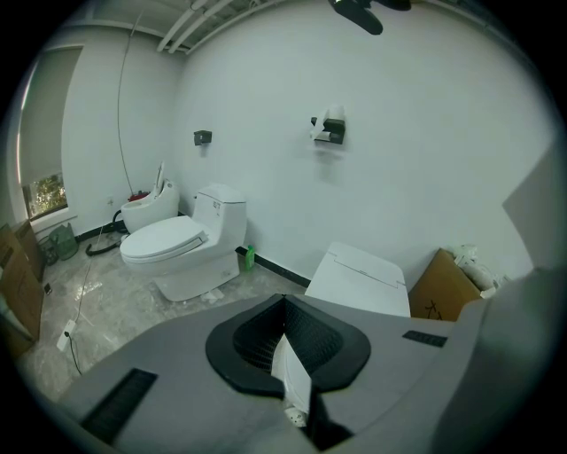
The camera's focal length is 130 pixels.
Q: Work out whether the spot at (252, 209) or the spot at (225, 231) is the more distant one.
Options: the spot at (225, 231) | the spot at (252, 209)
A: the spot at (252, 209)
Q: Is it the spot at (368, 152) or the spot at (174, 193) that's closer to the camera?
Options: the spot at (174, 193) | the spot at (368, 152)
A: the spot at (368, 152)
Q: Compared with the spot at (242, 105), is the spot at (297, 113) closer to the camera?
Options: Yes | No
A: Yes
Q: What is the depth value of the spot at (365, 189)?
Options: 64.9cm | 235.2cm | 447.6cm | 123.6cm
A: 64.9cm
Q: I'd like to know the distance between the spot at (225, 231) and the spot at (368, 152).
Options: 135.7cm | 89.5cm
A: 89.5cm
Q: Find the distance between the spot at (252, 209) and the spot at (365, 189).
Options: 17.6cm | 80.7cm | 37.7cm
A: 80.7cm
